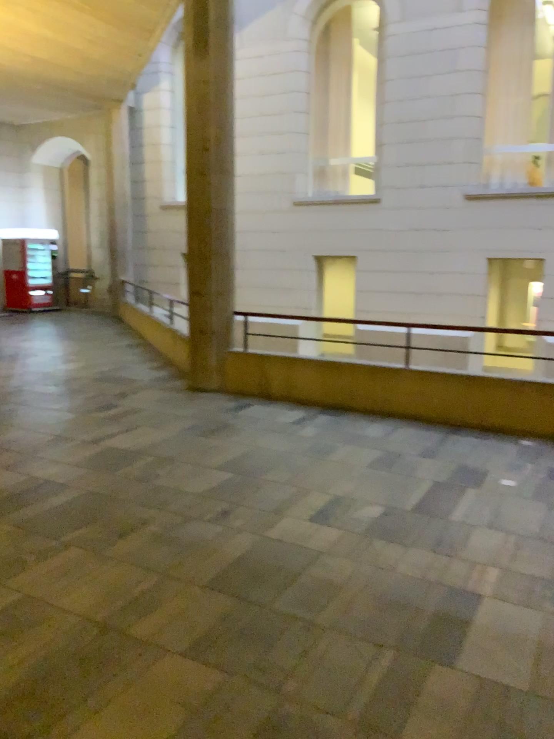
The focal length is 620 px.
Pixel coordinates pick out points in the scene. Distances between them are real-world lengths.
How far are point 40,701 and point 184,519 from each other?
59.4 inches

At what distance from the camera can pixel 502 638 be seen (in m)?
2.53

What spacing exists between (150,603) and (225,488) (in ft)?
4.60

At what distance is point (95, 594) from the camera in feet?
9.20

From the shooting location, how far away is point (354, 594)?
2.85 metres

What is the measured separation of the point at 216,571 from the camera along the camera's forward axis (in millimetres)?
3027

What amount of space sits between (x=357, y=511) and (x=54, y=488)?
196 cm

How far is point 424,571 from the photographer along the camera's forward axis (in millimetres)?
3068

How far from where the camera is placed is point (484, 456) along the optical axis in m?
4.88

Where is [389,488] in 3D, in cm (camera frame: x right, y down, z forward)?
(77, 85, 416)

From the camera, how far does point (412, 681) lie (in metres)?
2.27

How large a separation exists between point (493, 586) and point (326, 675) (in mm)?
1070

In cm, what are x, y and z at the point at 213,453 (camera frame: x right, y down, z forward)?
(-48, 71, 479)

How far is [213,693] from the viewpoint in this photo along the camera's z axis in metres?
2.19

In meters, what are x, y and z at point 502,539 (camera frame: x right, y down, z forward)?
(1.25, 0.99, 3.42)

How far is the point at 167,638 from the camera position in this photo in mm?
2500
